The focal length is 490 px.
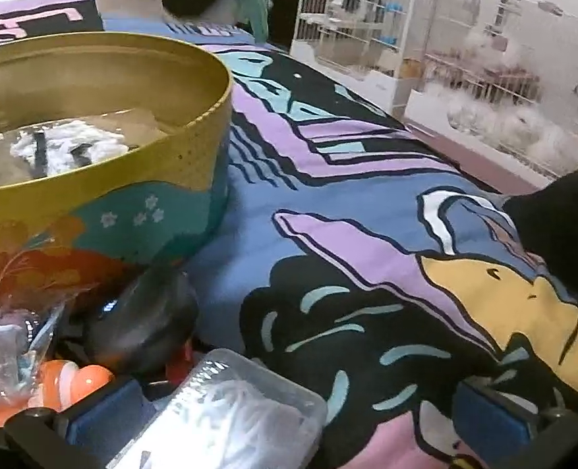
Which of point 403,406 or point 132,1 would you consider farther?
point 403,406

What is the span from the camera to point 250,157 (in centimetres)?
40.2

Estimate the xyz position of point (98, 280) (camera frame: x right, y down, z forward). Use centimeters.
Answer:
(-9.7, 2.2, 23.8)

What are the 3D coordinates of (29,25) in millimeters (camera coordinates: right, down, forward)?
(-404, -333, 647)

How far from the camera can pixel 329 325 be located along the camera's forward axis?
0.856 feet

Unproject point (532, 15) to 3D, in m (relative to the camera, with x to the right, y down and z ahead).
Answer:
(0.766, -0.713, 1.328)

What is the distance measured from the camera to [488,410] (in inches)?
4.49

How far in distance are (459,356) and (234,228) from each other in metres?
0.165

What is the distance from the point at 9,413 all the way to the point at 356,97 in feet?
1.670

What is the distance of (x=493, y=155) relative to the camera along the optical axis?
4.922 feet

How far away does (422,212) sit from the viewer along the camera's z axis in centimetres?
36.6

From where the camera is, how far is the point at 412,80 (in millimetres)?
1804

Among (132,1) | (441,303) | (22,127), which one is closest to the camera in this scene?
(132,1)

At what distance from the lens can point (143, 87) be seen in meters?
0.408

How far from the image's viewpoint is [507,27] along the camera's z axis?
1.425m

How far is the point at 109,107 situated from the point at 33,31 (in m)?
0.358

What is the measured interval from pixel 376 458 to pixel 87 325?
5.76 inches

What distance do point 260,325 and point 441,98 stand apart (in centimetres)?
156.6

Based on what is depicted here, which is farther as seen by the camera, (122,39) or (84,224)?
(122,39)

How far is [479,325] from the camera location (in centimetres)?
26.3

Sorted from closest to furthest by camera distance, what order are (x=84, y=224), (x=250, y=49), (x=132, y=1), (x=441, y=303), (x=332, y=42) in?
(x=132, y=1) < (x=84, y=224) < (x=441, y=303) < (x=250, y=49) < (x=332, y=42)

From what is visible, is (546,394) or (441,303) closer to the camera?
(546,394)

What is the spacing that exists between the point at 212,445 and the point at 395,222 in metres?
0.221
